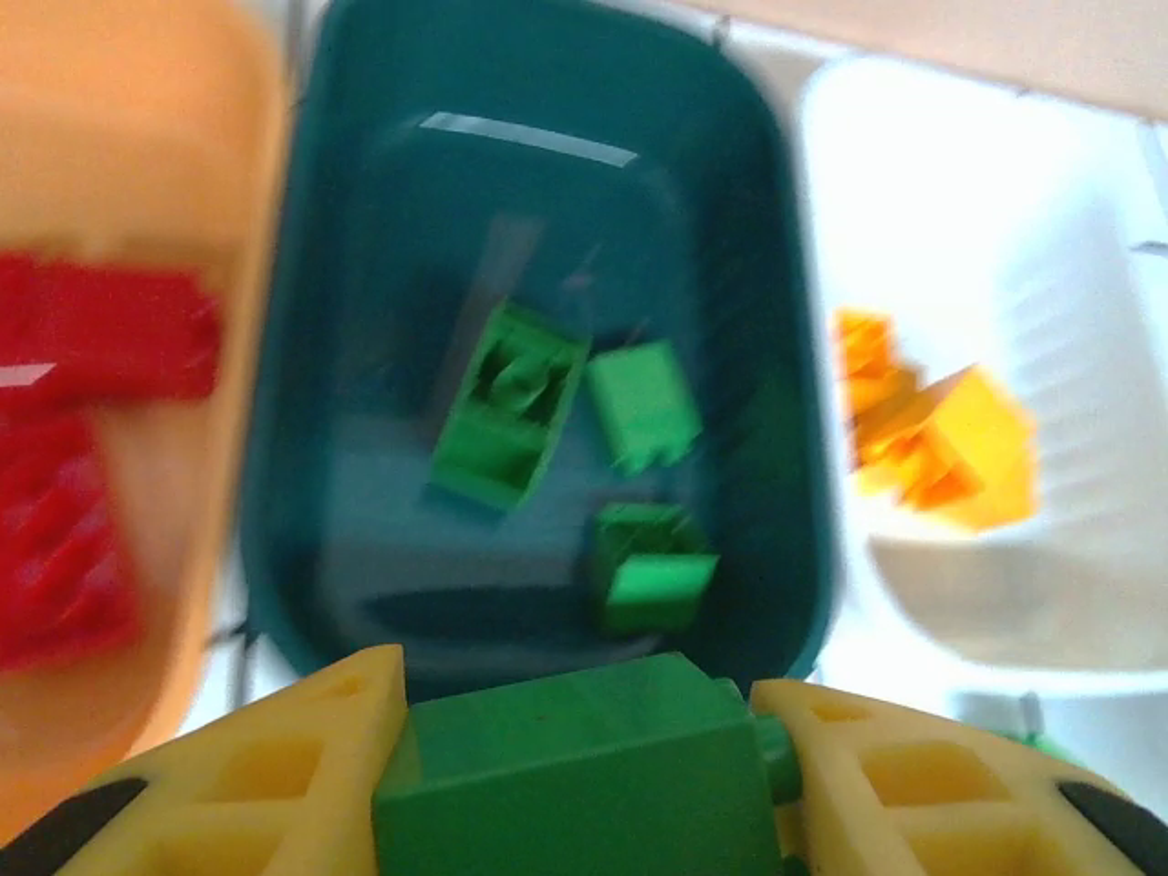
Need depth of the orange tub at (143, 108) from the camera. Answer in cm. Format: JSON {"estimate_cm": 24.4}
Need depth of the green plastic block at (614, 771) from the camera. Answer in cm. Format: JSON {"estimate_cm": 6.6}
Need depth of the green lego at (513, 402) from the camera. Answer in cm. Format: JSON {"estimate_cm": 22.2}
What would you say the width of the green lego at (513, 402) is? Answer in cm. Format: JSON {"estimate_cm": 3.2}
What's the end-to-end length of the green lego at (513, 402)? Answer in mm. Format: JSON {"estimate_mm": 59}
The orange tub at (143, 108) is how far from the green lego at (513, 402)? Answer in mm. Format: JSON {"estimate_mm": 166}
